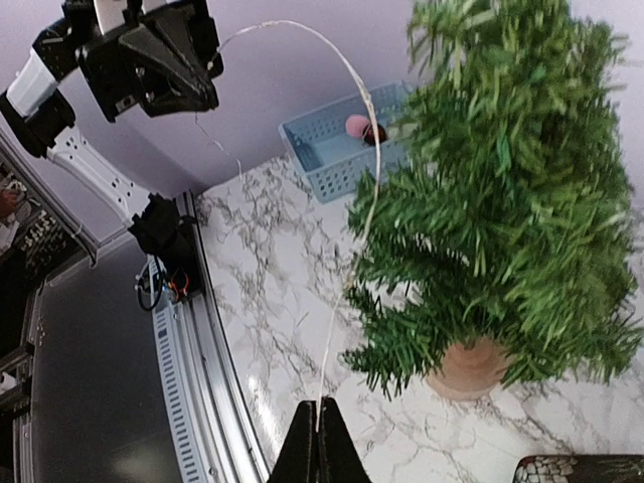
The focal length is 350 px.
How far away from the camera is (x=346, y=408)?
0.397m

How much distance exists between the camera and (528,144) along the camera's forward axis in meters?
0.112

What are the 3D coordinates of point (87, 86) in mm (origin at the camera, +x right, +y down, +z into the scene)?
(-458, -309, 551)

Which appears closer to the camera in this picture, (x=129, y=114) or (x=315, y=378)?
(x=315, y=378)

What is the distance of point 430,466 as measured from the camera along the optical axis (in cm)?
32.2

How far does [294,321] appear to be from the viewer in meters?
0.499

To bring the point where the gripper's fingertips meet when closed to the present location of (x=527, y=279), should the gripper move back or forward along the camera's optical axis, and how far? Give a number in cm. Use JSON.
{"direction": "forward", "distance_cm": 2.9}

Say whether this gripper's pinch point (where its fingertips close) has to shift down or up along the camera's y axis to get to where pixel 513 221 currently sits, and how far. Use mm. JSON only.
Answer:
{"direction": "up", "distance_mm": 59}

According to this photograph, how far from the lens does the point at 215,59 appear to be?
23.9 centimetres

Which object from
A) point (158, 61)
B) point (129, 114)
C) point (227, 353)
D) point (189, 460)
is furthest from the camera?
point (129, 114)

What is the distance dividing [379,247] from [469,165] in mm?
88

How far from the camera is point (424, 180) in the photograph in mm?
205

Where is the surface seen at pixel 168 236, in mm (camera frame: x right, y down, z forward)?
(-247, -3, 558)

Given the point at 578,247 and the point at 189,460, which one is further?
the point at 189,460

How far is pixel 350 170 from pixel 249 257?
0.235m

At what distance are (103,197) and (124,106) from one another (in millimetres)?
345

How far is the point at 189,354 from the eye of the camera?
0.506 metres

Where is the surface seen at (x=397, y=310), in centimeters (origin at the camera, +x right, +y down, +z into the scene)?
(5.6, 4.7, 22.1)

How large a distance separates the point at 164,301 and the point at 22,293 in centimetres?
60.0

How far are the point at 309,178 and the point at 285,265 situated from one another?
152 mm

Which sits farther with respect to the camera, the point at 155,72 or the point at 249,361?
the point at 249,361

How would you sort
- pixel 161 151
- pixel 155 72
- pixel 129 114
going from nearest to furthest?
pixel 155 72, pixel 129 114, pixel 161 151

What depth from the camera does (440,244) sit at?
0.655 ft

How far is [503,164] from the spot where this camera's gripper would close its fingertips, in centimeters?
11.2

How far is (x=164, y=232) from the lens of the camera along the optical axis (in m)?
0.548

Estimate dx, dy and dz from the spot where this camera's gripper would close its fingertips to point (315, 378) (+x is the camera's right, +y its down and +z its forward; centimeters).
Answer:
(0.2, 13.3, 33.9)

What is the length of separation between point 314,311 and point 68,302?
605 mm
